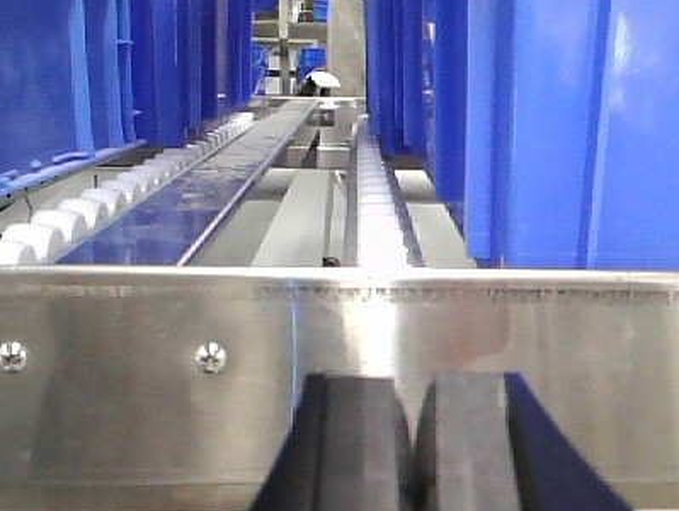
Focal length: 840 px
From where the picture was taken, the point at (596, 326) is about 0.250m away.
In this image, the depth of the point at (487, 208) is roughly 0.302m.
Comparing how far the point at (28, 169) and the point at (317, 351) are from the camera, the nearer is the point at (317, 351).
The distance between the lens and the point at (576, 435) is 0.259m.
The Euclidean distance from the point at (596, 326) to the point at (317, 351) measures 0.084m.
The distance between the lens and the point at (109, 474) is 0.259m.
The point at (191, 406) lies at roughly 0.256m from the camera.
